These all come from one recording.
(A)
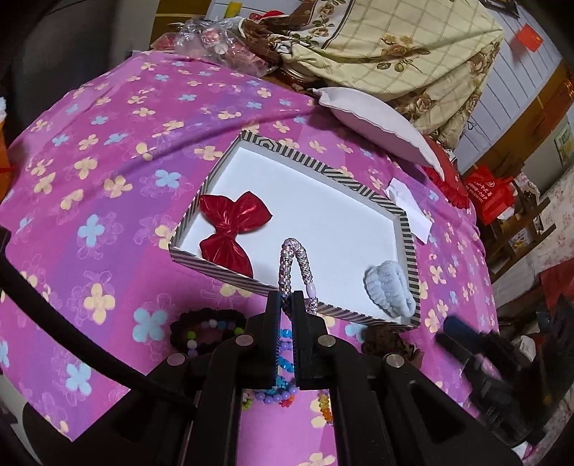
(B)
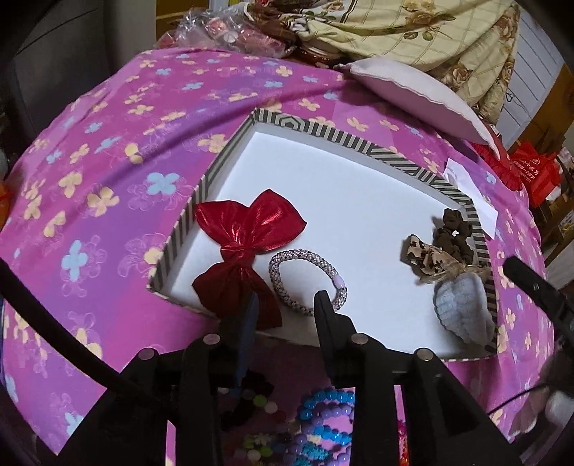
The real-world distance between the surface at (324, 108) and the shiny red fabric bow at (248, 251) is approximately 31.1 centimeters.
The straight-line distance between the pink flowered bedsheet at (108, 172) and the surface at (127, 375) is 23.4 centimeters.
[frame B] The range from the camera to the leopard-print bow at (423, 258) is 18.5 centimeters.
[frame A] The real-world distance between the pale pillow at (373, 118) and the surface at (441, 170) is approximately 28.0 centimeters.
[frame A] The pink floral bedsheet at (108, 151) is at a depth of 22.8 centimeters.
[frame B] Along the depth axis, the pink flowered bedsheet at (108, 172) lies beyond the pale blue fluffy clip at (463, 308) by 2.4 centimeters.
